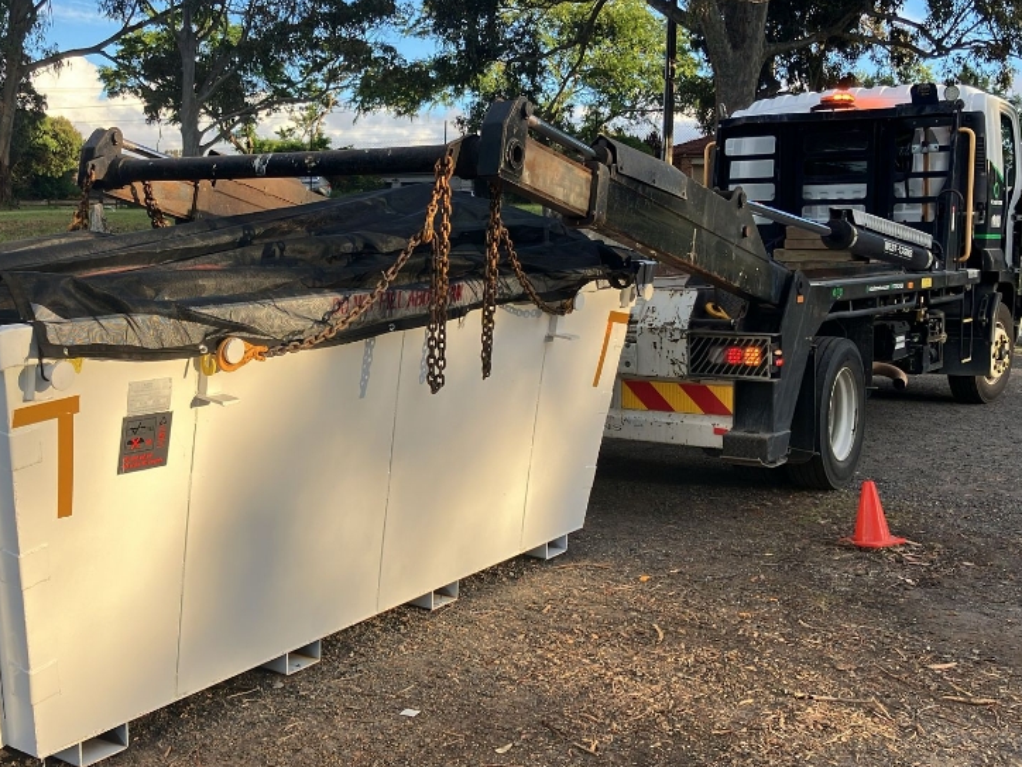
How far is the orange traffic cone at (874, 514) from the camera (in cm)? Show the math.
Edge pixels: (864, 480), (899, 546)
Physical size ≈ 37.2 cm
Size in pixels = √((899 − 864)² + (546 − 480)²) = 75 px
Focal length ≈ 1190 px
Distance from the camera = focal length × physical size / size in pixels = 1190 × 37.2 / 75 = 590.2 cm
